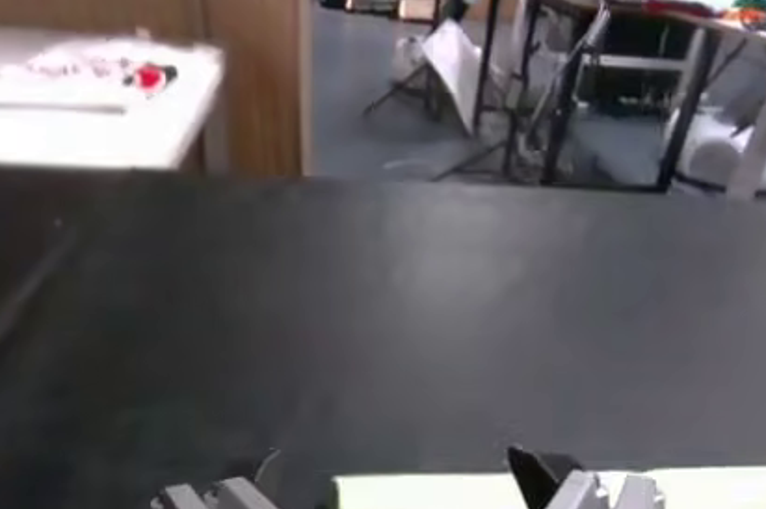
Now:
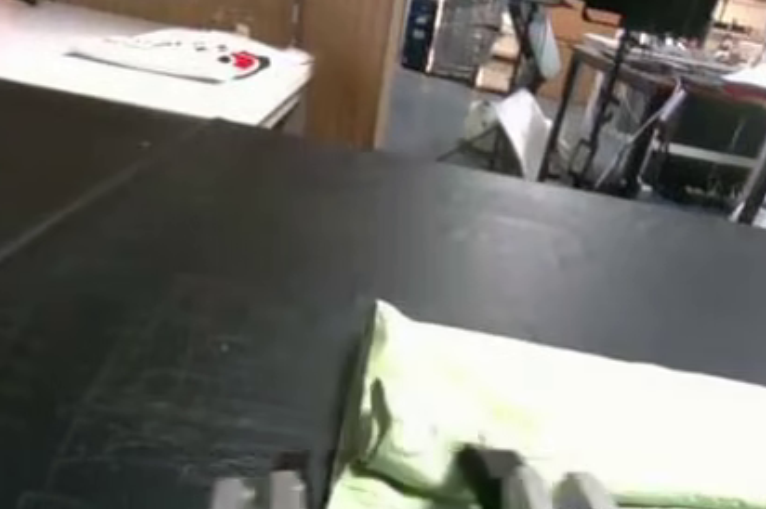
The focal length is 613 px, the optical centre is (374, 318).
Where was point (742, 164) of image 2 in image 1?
[672, 67]
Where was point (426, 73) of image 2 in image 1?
[347, 10]
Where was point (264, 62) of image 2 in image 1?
[171, 73]
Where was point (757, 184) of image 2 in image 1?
[689, 91]
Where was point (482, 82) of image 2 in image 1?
[405, 14]
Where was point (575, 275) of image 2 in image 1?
[517, 304]
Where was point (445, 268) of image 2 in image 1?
[388, 325]
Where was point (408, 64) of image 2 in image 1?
[326, 2]
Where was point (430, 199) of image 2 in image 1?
[364, 232]
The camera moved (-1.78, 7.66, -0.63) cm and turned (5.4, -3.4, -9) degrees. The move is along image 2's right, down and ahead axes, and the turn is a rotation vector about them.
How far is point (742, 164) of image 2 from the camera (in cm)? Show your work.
In image 1: (672, 67)
Lens distortion: small
Without the rotation = (672, 67) rotated by (-5.4, 3.4, 9) degrees = (740, 177)
Parallax in y = 177 - 164 = 13 px
Pixels from centre = 177 - 318 = -141 px
Depth = (focal length * move down - pixels from centre * move ahead) / parallax = (613 * 7.66 - (-141) * (-0.63)) / 13 = (4695.58 - 88.83) / 13 = 4606.75 / 13 = 354.4 cm
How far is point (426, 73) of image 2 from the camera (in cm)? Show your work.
In image 1: (347, 10)
Lens distortion: small
Without the rotation = (347, 10) rotated by (-5.4, 3.4, 9) degrees = (426, 81)
Parallax in y = 81 - 73 = 8 px, too small to triangulate
Estimated depth ~ 610.9 cm
